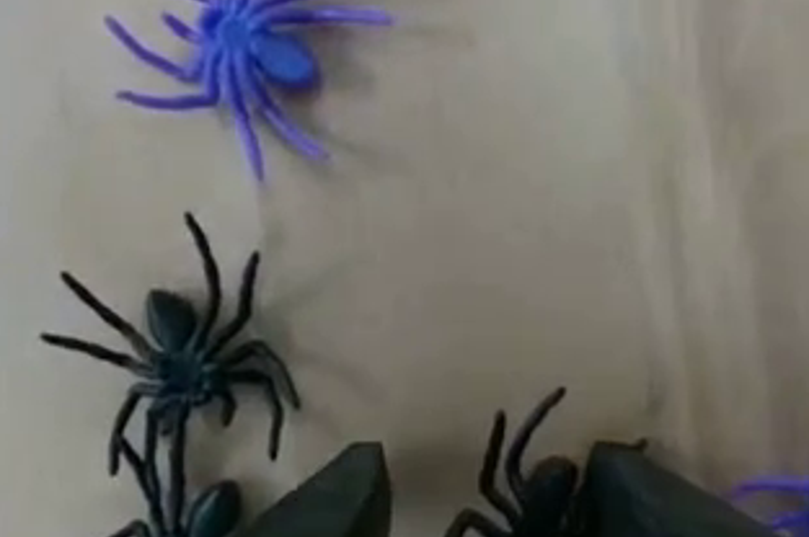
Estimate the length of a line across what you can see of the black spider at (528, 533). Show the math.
Actual size ≈ 1.6 cm
Opposite edges: (448, 529), (585, 536)
Size in the image = √((585 - 448)² + (536 - 529)²) = 137 px
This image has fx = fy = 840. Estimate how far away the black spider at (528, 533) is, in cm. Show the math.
Depth = focal length · actual size / size in the image = 840 · 1.6 / 137 = 9.8 cm
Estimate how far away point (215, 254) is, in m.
0.097
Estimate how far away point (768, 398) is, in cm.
9.4
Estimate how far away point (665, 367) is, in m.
0.094
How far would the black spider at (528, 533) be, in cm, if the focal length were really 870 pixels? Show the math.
Depth = focal length · actual size / size in the image = 870 · 1.6 / 137 = 10.2 cm
